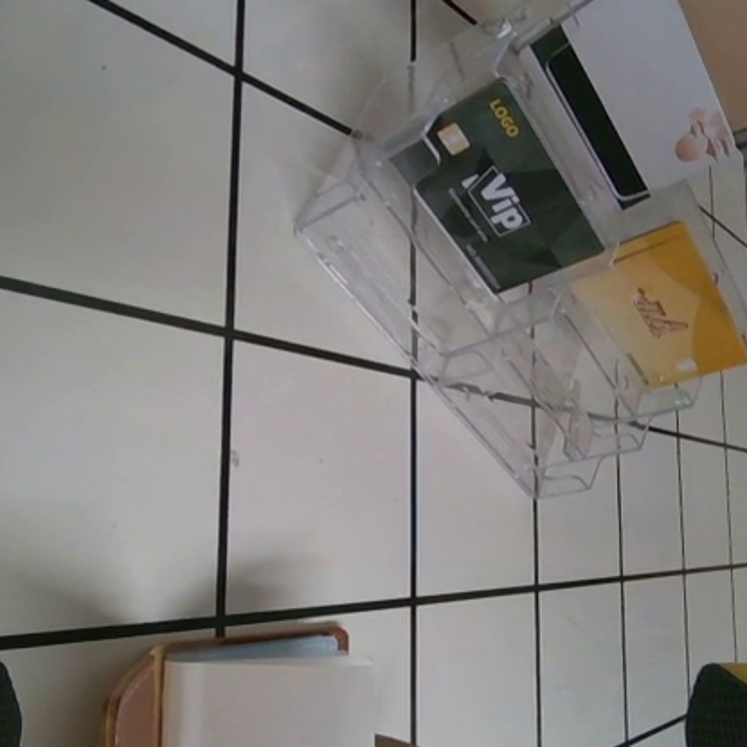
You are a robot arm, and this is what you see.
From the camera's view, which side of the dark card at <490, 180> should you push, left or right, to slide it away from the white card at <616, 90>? right
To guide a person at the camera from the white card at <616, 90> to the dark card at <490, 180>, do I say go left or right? left
